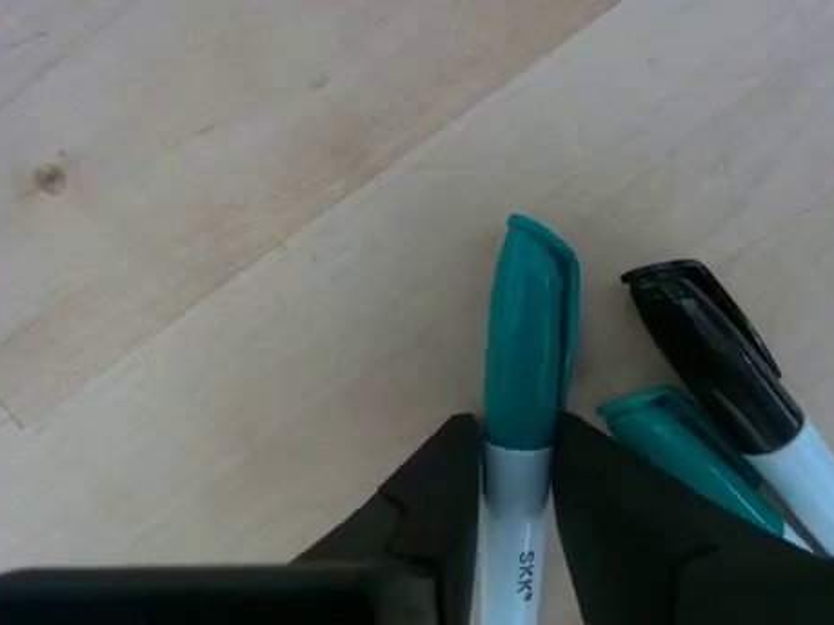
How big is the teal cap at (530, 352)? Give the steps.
True size: about 3.6 cm
Edges: (521, 450), (543, 227)
Size in pixels = sqrt((543 - 521)^2 + (450 - 227)^2) = 224 px
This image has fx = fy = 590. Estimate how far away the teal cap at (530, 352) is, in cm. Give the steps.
Distance from the camera = focal length * true size / size in pixels = 590 * 3.6 / 224 = 9.5 cm
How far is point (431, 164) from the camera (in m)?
0.101
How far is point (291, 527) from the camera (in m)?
0.119
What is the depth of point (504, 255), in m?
0.097
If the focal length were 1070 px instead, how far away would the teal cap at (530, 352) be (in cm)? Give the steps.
Distance from the camera = focal length * true size / size in pixels = 1070 * 3.6 / 224 = 17.2 cm
